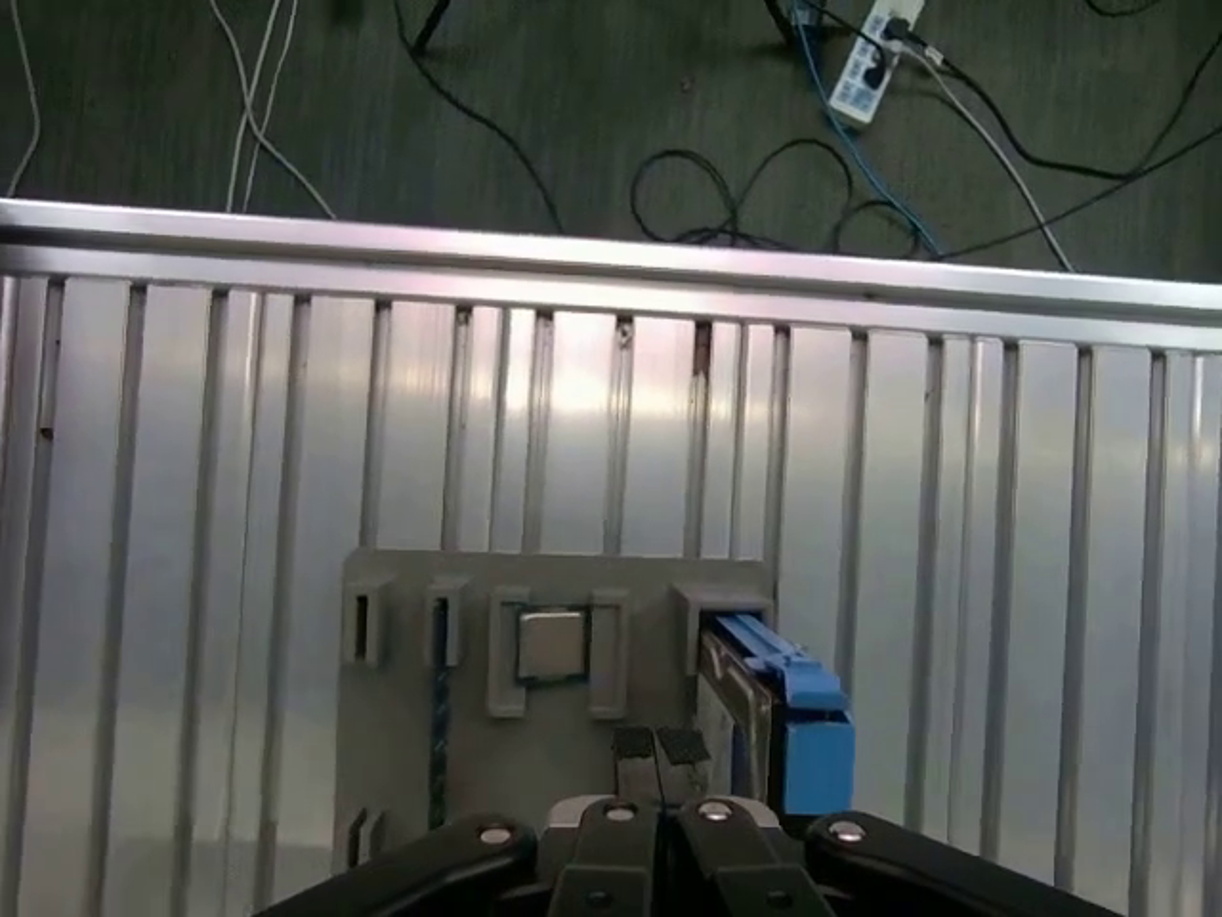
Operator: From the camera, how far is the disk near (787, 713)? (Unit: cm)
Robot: Its depth is about 21.9 centimetres.
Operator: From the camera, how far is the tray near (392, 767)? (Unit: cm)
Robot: Its depth is about 36.0 centimetres.
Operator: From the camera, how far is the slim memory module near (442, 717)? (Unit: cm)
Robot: Its depth is about 35.0 centimetres.
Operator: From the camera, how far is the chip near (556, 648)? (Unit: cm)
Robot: Its depth is about 35.6 centimetres.
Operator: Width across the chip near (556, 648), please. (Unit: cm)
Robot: It's about 3.3 centimetres across.
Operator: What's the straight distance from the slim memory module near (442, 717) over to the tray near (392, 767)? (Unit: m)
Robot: roughly 0.039 metres
